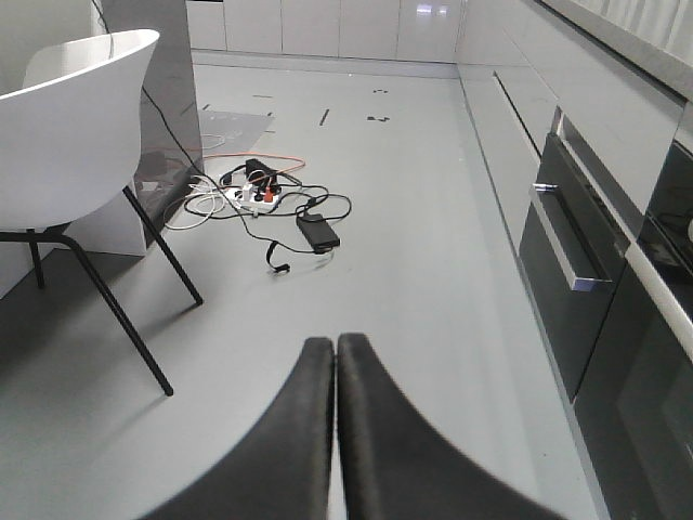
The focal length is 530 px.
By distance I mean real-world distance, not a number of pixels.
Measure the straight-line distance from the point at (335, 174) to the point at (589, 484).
It comes to 1.6 meters.
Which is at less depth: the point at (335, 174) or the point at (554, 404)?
The point at (554, 404) sits closer.
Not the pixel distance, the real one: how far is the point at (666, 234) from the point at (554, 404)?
0.6 meters or so.
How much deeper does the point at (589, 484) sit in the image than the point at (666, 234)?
Looks like 0.3 meters.
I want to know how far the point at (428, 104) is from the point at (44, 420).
Approximately 2.7 meters.
